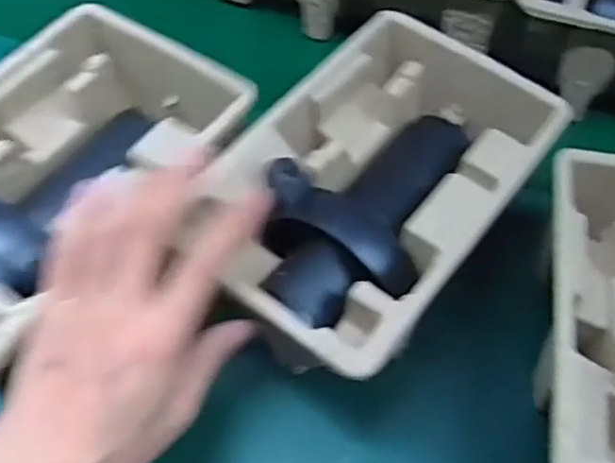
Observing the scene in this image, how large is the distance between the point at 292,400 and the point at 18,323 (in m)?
0.172

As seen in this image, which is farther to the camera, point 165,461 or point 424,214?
point 165,461

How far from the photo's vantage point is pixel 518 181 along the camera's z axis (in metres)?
0.389

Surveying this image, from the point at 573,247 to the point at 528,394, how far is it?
99 mm

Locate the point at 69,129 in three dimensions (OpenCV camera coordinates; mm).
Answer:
(-150, -65, 447)

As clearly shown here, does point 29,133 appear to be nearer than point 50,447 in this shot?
No

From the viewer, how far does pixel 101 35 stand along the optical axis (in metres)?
0.464

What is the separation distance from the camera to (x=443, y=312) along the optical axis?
0.440 meters

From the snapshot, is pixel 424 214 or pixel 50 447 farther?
pixel 424 214

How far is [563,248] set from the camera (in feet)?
1.184

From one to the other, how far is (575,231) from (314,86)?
18.1cm

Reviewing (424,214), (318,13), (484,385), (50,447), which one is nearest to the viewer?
(50,447)

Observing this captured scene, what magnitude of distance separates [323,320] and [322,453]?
98mm

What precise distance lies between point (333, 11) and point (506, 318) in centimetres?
29.6

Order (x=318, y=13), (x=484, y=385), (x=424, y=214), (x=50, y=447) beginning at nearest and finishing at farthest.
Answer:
(x=50, y=447), (x=424, y=214), (x=484, y=385), (x=318, y=13)

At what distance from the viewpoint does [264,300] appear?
34.6 cm

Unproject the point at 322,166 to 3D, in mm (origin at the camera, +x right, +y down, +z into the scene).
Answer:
(9, -37, 395)

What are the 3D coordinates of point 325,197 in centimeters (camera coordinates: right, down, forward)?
(1.1, -1.9, 39.3)

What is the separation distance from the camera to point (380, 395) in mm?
430

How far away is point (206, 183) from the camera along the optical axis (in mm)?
378

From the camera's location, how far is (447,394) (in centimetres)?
42.2

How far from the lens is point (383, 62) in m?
0.476

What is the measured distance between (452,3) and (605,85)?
0.136 meters
